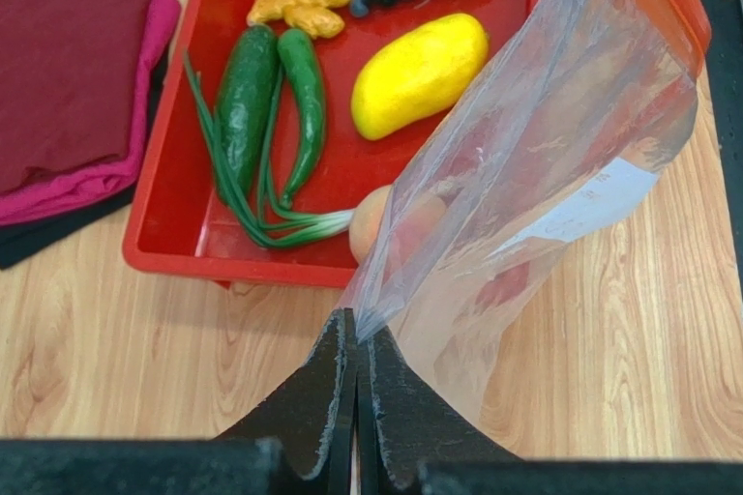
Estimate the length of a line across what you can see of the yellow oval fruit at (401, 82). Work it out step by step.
Actual span: about 11.8 cm
Edge pixels: (350, 108), (489, 39)
Span in the image = sqrt((489 - 350)^2 + (108 - 39)^2) = 155 px
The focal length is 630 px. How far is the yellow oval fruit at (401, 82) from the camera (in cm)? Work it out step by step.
Depth = focal length * actual span / span in the image = 630 * 11.8 / 155 = 48.0 cm
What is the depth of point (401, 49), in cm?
48.2
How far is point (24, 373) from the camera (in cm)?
54.3
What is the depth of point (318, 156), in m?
0.520
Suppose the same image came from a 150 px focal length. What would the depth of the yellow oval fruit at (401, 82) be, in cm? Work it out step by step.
Depth = focal length * actual span / span in the image = 150 * 11.8 / 155 = 11.4 cm
